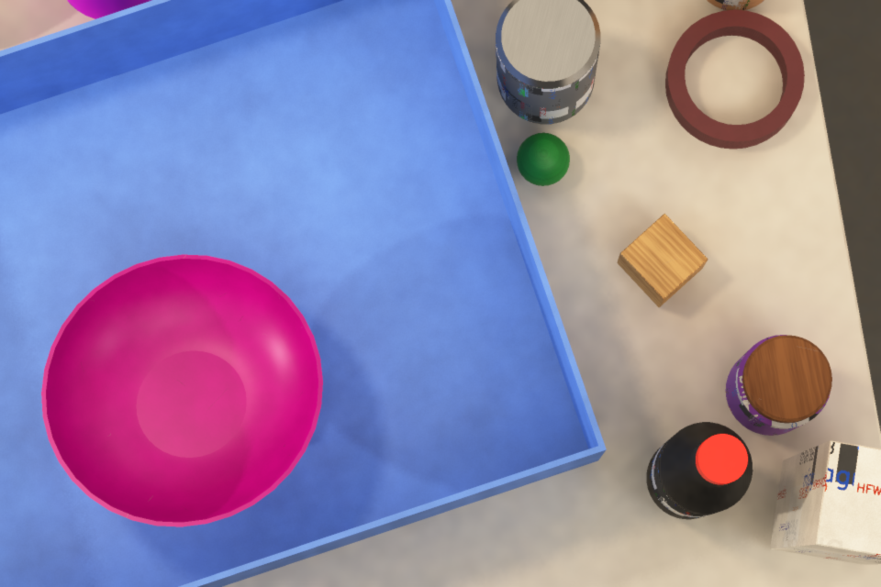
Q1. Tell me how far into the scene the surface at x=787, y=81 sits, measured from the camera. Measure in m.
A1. 1.34 metres

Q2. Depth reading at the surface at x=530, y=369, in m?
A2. 1.33 metres

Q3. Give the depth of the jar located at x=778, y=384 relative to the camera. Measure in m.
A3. 1.23 metres

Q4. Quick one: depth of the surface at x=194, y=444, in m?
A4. 1.27 metres

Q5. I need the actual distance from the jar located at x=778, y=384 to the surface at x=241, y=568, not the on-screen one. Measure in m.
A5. 0.38 metres

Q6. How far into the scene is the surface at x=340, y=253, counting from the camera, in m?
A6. 1.35 metres

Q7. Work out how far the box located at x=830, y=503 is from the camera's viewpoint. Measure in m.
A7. 1.11 metres

